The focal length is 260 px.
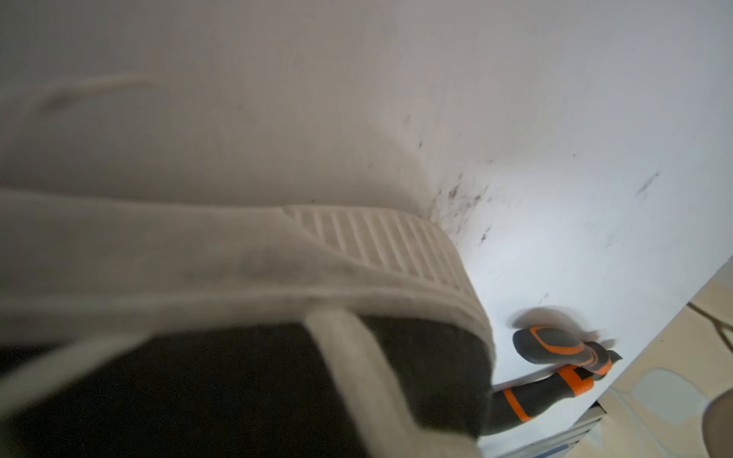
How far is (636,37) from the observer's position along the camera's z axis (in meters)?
0.10

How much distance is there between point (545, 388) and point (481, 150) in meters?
0.21

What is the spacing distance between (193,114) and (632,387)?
0.51 metres

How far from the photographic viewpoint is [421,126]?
0.09 m

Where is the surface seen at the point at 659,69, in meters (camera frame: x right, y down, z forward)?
(0.125, -0.063, 0.111)

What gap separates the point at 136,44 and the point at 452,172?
9.8cm

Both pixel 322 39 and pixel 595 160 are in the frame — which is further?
pixel 595 160

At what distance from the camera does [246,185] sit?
0.08m

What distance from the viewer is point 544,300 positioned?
16.9 centimetres

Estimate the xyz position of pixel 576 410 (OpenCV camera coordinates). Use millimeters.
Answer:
(259, 219, 324)

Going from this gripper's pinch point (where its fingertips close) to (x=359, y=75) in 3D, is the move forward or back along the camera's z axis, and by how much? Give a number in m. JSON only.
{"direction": "back", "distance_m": 0.020}

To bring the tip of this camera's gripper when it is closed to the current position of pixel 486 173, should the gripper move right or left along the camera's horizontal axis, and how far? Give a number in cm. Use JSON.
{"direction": "right", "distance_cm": 4.7}

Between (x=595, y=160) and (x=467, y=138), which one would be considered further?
(x=595, y=160)

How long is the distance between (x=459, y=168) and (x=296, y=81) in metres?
0.07

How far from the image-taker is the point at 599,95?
10.8cm

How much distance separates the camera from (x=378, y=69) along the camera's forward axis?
7.6cm

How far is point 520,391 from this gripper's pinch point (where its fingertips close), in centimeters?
18.2

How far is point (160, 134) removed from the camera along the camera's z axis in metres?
0.07

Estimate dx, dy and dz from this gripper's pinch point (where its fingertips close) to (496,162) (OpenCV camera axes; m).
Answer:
(0.051, -0.075, 0.011)

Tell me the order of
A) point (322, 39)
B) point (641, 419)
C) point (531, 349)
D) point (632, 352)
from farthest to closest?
1. point (641, 419)
2. point (632, 352)
3. point (531, 349)
4. point (322, 39)

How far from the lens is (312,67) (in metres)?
0.07

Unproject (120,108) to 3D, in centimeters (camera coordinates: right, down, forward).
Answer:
(-6.0, -2.6, 6.1)

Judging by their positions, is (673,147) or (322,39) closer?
(322,39)

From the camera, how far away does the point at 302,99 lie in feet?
0.24

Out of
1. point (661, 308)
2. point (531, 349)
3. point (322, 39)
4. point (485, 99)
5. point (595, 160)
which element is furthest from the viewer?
point (661, 308)

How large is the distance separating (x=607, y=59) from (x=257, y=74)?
13.0cm

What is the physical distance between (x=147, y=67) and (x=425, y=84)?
0.07 m
